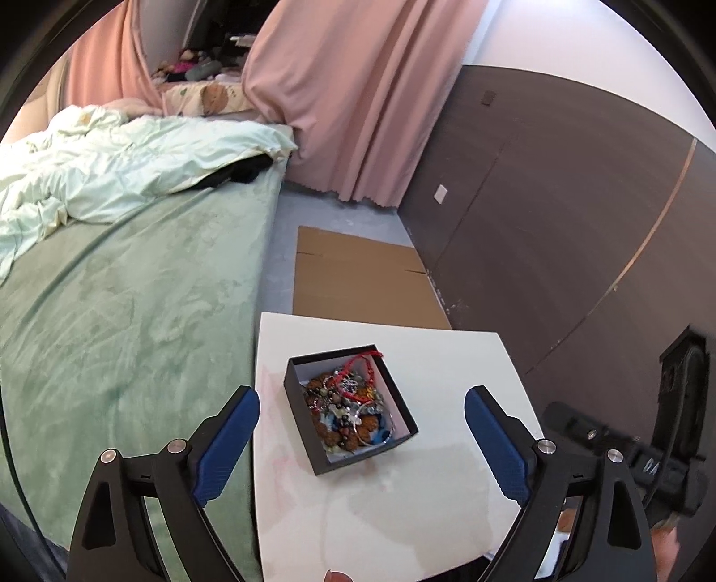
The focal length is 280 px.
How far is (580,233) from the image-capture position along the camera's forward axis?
0.601m

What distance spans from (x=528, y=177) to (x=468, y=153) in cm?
44.4

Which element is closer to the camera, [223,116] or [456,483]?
[456,483]

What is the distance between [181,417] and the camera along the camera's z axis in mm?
233

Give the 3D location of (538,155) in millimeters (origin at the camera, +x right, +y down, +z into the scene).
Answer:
(645, -565, 728)

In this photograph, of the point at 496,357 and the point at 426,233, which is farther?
the point at 426,233

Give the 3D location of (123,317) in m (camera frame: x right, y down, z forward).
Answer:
(-0.323, 0.008, 0.272)

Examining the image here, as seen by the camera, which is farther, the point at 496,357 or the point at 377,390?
the point at 496,357

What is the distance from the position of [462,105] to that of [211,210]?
141.9 cm

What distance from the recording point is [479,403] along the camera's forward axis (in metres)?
0.095

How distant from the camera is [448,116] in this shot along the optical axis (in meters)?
1.261

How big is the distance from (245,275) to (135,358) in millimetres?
221

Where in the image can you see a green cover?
(112, 314)

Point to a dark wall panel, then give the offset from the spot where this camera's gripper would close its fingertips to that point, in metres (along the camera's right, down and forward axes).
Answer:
(560, 224), offset (0.631, -0.308, 0.542)

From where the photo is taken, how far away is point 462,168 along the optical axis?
1165mm

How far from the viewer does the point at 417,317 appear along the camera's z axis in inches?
45.45

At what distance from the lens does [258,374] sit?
0.996ft

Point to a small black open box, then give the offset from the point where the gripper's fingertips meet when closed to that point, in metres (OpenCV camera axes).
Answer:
(299,405), offset (-0.061, 0.059, 0.128)

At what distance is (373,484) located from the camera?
256 millimetres

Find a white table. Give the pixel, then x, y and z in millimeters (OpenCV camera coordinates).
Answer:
[448,493], at (105, 219, 267)

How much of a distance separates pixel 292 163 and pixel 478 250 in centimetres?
112.4
